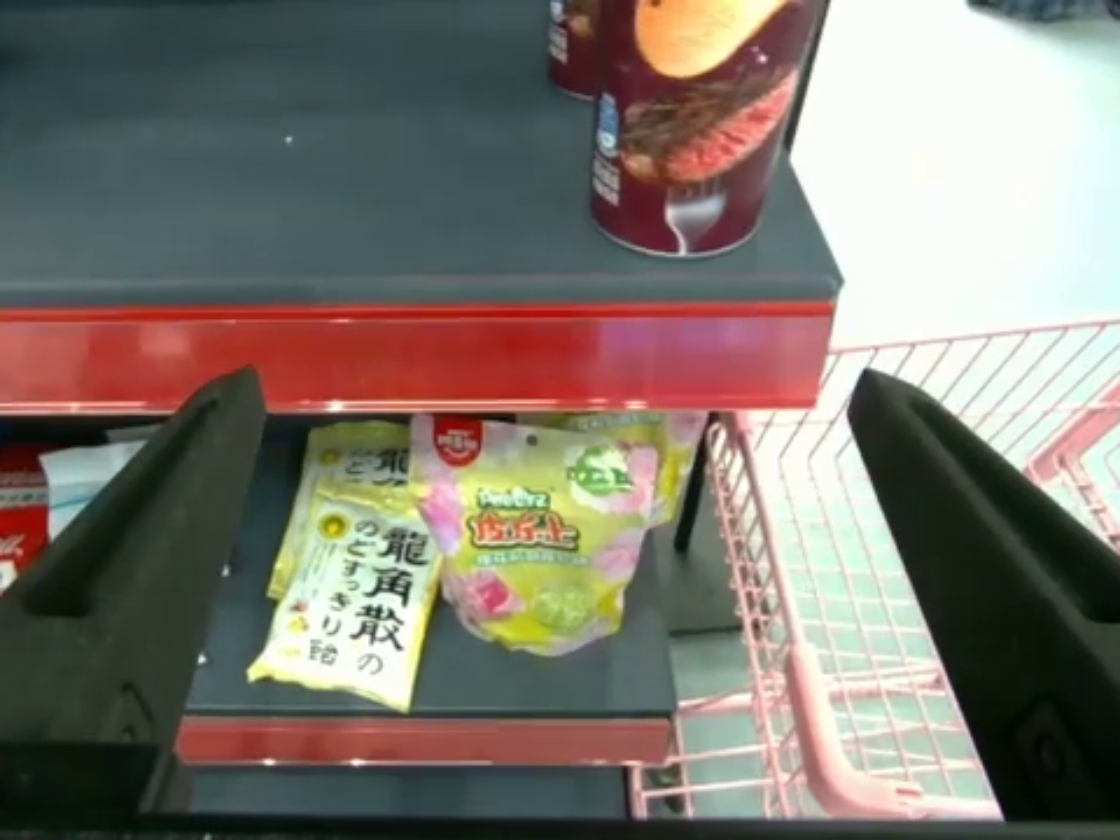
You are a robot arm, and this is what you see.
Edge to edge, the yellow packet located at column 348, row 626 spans 4.6 in.
